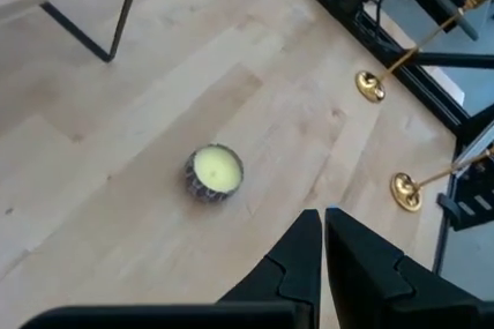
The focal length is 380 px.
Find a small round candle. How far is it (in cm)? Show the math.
Pixel: (214, 169)
Edges: (187, 178), (242, 167)
Size in the image = √((242 - 187)² + (178 - 167)²) = 56 px
True size ≈ 6.2 cm
Depth = focal length · true size / size in the image = 380 · 6.2 / 56 = 42.1 cm
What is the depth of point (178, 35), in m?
0.500
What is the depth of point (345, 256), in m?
0.082
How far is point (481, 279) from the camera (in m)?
2.025
